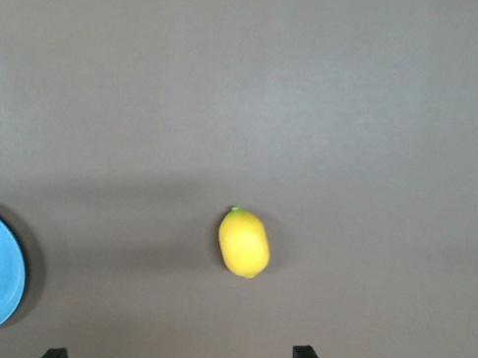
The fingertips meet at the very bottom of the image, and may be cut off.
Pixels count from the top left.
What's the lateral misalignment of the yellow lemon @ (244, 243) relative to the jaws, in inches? 2.3 inches right, more or less.
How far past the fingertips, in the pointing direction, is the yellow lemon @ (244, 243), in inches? The yellow lemon @ (244, 243): 11.5 inches.
